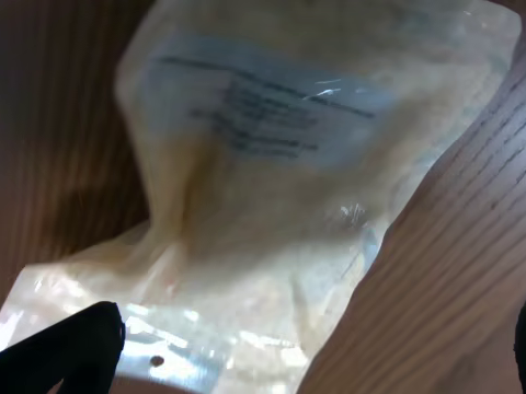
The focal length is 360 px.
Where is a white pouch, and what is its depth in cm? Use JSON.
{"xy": [299, 102], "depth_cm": 15.0}
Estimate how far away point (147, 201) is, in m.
0.21
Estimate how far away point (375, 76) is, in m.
0.14
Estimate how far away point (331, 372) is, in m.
0.21
